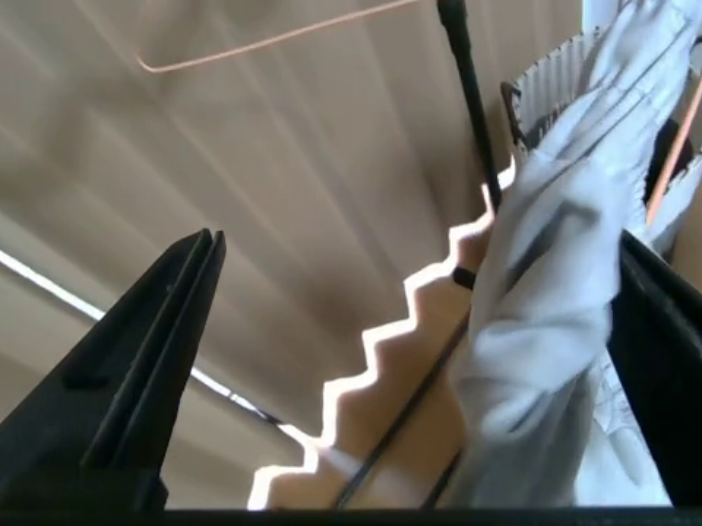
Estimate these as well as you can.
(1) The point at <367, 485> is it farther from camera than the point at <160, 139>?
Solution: yes
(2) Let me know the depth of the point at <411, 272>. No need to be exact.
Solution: The point at <411, 272> appears at a camera distance of 132 centimetres.
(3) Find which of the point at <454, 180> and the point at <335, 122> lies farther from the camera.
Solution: Of the point at <454, 180> and the point at <335, 122>, the one sitting further away is the point at <454, 180>.
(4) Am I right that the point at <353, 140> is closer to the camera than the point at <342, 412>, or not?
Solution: yes
